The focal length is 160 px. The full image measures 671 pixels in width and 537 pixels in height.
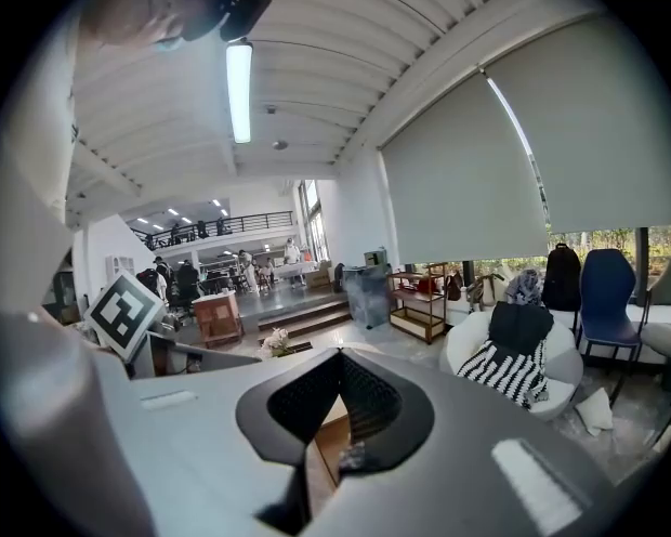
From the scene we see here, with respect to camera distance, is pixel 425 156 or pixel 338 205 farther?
pixel 338 205

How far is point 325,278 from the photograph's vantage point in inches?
169.24

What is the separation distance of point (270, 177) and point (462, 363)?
3.50 m

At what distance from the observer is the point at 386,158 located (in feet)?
6.70

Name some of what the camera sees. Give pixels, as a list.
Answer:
- striped cushion (521,359)

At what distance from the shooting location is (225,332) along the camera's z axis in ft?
7.32

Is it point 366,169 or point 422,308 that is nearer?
point 422,308

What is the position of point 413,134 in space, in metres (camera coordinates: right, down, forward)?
(0.937, -1.618, 1.526)

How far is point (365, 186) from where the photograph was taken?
2.39 m

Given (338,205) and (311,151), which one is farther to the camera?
(338,205)

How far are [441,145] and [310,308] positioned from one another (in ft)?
9.93

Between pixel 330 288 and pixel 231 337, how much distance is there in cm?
232.3

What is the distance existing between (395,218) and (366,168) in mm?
916

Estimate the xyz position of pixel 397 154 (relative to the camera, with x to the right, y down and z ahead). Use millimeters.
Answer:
(826, -1533, 1846)

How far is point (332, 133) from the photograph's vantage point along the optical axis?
2126 mm

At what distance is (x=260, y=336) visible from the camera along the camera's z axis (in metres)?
2.21

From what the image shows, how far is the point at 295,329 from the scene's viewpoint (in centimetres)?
227.4

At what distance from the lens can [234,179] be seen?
2.39m
